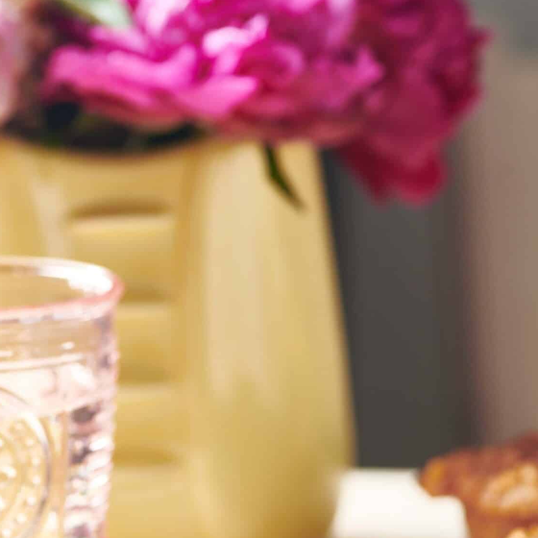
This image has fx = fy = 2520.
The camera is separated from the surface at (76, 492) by 0.781 meters.
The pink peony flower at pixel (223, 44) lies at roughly 0.851 meters from the camera.
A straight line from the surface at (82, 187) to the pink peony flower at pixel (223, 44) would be 0.085 meters long.
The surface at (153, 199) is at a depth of 0.905 meters.
